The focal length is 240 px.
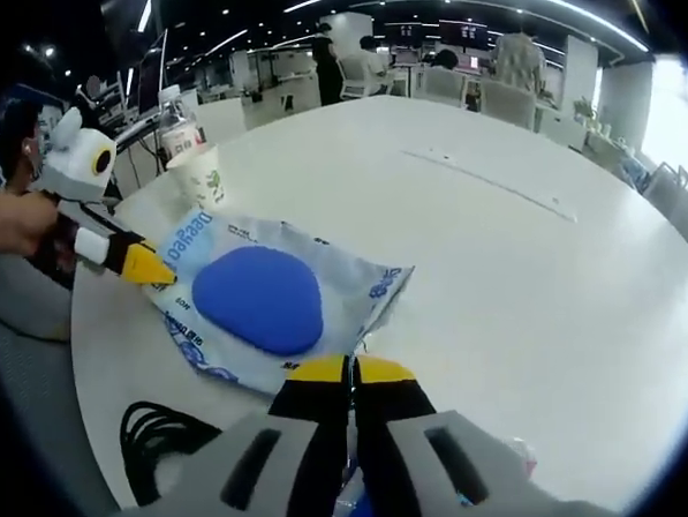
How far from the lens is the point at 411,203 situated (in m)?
0.26

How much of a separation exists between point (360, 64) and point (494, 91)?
5.306ft

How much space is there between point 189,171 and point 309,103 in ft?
15.12

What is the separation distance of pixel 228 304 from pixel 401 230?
16.9 centimetres

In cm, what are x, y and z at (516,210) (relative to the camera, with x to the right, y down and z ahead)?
(21.9, -5.9, 24.8)

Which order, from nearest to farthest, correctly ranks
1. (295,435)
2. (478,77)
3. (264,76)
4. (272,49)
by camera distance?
1. (295,435)
2. (478,77)
3. (272,49)
4. (264,76)

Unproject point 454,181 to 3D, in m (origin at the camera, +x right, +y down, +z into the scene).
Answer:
(0.151, -0.105, 0.298)

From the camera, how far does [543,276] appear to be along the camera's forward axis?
0.574 ft

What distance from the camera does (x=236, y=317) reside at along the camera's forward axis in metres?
0.15

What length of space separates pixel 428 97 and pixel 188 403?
269.7cm

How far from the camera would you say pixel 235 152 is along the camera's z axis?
0.45 m

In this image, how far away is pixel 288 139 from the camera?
0.46 metres

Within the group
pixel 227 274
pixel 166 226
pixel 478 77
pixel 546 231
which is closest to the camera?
pixel 227 274

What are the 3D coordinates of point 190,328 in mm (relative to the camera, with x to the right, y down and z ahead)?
(-118, 54, 156)

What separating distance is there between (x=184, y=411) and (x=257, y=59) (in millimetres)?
6174

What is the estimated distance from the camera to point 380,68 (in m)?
2.18

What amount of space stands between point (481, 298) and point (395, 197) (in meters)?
0.15

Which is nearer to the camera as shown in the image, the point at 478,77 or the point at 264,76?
the point at 478,77

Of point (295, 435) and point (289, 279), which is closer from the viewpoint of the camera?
point (295, 435)

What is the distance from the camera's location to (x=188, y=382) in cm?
13.2

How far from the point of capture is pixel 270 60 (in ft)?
12.95

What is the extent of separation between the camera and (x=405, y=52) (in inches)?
95.43

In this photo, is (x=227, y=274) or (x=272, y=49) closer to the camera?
(x=227, y=274)
